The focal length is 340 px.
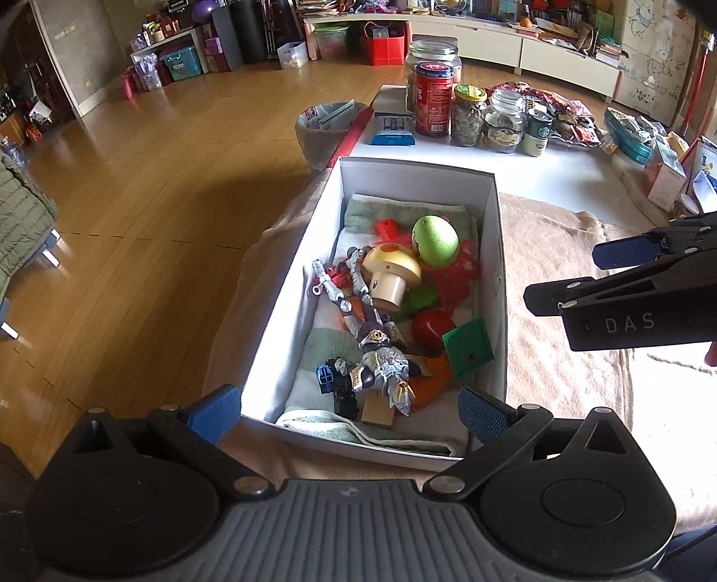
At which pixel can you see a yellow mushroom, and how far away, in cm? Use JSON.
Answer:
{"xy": [392, 278], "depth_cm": 34.0}

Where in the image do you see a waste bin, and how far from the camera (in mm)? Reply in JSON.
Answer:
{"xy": [327, 130], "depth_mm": 749}

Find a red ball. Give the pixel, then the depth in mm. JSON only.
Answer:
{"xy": [433, 327], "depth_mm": 326}

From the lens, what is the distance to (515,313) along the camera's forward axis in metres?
0.381

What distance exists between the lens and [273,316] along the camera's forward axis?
0.927ft

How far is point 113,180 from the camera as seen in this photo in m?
1.352

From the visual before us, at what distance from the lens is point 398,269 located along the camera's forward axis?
33.5 centimetres

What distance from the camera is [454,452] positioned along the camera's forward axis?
11.04 inches

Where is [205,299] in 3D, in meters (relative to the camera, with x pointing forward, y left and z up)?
(0.856, 0.401, 0.033)

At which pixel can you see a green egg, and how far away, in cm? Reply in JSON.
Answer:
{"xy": [435, 242], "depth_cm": 31.5}

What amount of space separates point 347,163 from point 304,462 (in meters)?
0.349

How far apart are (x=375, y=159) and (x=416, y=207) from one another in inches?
3.46

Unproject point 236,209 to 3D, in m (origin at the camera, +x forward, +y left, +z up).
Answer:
(1.043, 0.385, 0.343)

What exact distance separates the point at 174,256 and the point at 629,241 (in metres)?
1.106

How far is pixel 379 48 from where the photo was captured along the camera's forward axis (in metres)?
1.628

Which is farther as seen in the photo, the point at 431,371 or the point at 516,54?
the point at 516,54

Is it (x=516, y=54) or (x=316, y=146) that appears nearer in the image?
(x=316, y=146)

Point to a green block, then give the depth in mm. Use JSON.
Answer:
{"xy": [468, 345], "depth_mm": 279}

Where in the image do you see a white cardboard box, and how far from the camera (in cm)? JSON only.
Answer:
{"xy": [287, 314], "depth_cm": 31.3}

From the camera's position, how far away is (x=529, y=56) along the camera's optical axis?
1.409 meters

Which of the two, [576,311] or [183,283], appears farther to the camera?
[183,283]

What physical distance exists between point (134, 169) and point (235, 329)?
156.3cm

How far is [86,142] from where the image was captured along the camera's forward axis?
1.902 m
